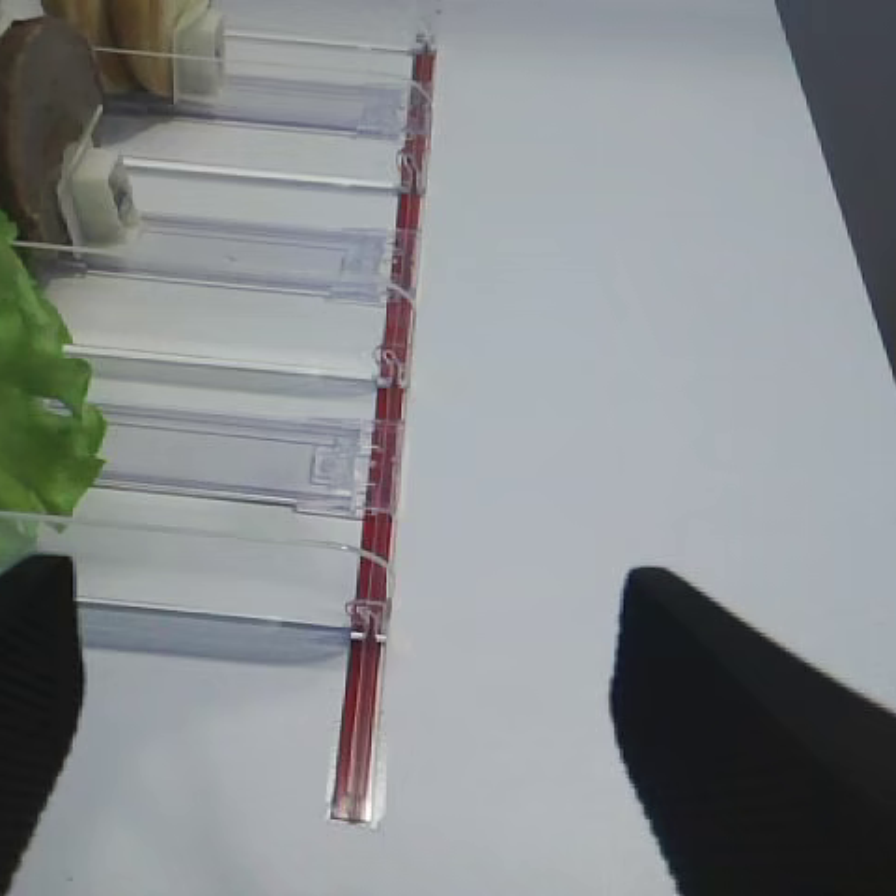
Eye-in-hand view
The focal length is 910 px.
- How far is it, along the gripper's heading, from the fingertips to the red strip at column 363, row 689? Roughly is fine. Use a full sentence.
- Moving straight along its axis, the tool tip reaches the level of the red strip at column 363, row 689 after 13 cm.
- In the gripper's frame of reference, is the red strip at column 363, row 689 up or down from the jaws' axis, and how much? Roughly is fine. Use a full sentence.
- The up/down offset of the red strip at column 363, row 689 from the tool axis, in the end effector's frame, is 12 cm down.
